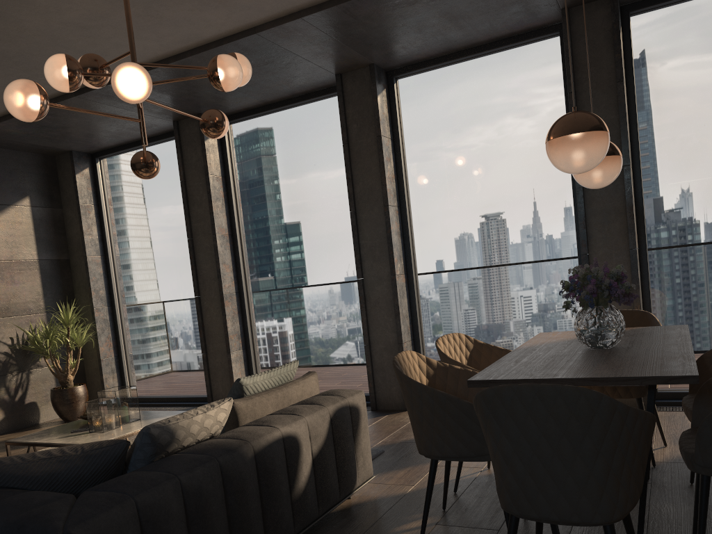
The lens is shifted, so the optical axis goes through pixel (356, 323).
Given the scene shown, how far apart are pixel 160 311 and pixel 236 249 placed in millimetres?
1339

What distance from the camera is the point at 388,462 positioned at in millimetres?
3984

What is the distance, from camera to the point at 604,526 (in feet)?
6.10

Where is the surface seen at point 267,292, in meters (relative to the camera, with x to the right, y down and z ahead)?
(-0.91, -0.32, 6.34)

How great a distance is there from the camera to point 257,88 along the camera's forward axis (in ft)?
18.2

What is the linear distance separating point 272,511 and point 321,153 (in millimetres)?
4085

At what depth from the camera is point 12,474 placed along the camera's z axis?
2.15 m

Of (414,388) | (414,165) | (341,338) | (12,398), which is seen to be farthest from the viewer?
(12,398)

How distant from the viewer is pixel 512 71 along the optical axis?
197 inches

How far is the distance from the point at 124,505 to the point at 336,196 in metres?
4.34

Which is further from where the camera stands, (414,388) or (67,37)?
(67,37)

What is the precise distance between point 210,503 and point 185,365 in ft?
16.1

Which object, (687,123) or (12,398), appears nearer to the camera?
(687,123)

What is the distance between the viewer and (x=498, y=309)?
5.26 meters

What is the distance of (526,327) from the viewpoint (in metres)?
5.17

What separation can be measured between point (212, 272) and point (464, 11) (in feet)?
11.2

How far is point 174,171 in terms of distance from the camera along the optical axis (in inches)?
265

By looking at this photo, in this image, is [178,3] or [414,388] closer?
[414,388]

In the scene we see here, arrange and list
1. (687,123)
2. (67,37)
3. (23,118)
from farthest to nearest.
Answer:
(687,123)
(67,37)
(23,118)

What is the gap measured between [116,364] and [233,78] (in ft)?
16.3

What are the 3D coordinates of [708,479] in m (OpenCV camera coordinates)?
(1.24, 0.55, 2.17)

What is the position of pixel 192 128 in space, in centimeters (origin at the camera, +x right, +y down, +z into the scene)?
(-166, -197, 621)

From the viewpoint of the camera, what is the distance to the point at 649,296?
15.4 feet
